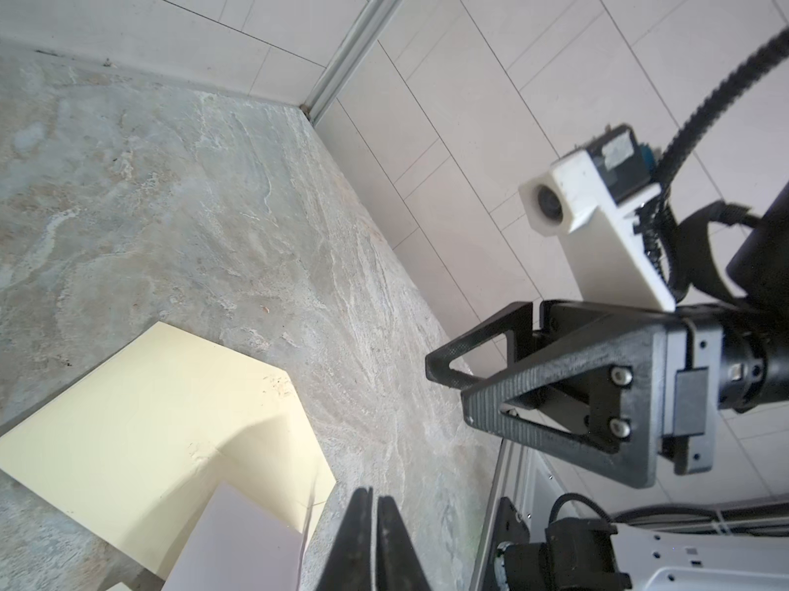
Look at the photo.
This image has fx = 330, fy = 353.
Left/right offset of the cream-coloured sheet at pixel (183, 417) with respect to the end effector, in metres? Close to 0.152 m to the left.
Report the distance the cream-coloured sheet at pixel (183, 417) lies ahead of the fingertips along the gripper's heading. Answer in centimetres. 14.8 cm in the pointing direction.
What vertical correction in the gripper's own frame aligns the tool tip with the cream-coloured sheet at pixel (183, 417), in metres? It's 0.104 m down.
